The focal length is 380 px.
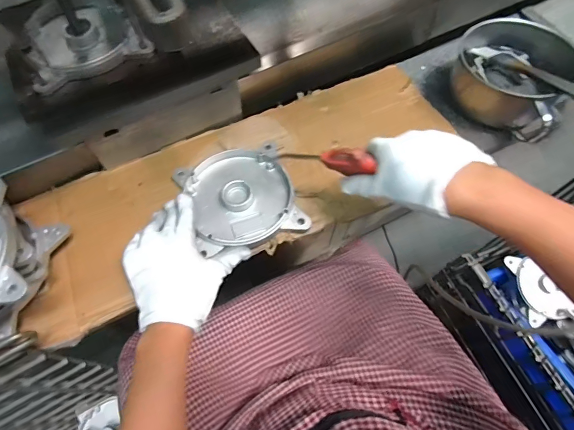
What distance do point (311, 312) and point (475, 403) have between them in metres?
0.251

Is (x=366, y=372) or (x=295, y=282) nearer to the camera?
(x=366, y=372)

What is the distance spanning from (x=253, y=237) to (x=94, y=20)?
0.351 meters

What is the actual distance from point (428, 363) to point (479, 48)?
0.456 m

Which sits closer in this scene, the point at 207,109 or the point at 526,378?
the point at 207,109

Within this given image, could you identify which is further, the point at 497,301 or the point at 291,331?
the point at 497,301

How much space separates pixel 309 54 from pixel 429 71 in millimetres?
192

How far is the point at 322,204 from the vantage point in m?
0.490

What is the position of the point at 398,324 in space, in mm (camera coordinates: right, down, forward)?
(158, 156, 551)

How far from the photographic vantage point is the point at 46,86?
429mm

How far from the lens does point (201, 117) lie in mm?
527

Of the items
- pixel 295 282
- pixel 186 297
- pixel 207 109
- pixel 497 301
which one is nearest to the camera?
pixel 186 297

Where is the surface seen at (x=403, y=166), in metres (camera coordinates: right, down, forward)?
(0.108, -0.045, 0.357)

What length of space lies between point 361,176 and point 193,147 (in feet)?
0.865

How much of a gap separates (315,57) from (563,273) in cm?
45.4

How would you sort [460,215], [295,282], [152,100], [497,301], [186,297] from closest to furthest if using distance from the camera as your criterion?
[460,215] < [186,297] < [152,100] < [295,282] < [497,301]

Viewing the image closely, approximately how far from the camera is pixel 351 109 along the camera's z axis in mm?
565

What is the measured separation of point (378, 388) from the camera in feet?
1.564

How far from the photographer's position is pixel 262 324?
626 millimetres

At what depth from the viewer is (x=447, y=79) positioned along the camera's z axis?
0.604 meters

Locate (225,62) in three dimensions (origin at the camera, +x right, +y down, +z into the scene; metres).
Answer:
(-0.081, -0.199, 0.489)

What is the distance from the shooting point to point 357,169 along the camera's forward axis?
39.0 centimetres

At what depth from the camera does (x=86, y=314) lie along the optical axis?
0.429 meters
